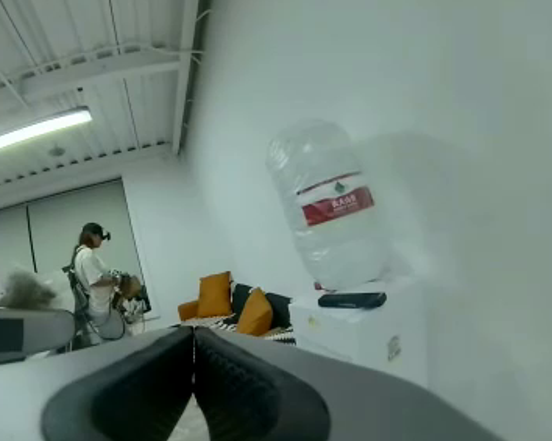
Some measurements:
1. What's the distance to the point at [64, 142] from the camera position, in centimeters?
214
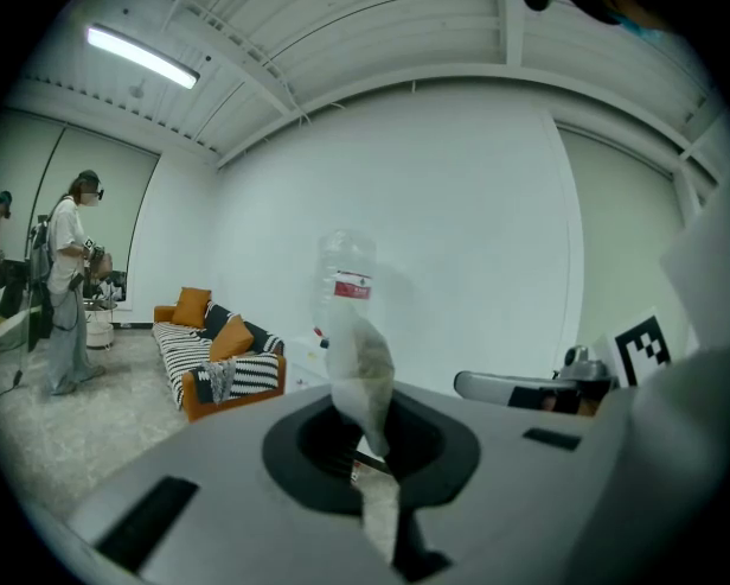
2. What's the distance to the point at [435, 423] from the camera position, in centimeters?
6
